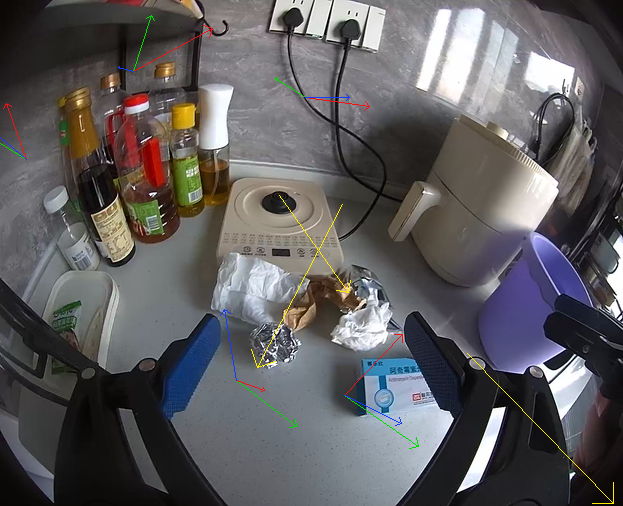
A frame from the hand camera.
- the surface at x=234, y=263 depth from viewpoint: 10.0 in
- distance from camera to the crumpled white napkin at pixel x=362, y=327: 9.7 in
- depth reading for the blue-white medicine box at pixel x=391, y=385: 8.3 in
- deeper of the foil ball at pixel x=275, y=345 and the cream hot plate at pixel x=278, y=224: The cream hot plate
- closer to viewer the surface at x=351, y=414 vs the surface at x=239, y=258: The surface at x=351, y=414
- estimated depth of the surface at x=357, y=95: 13.5 in
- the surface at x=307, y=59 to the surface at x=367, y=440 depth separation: 4.4 in
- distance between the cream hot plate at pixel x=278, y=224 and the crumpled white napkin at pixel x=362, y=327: 7.4 in
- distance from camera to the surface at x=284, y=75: 12.3 in
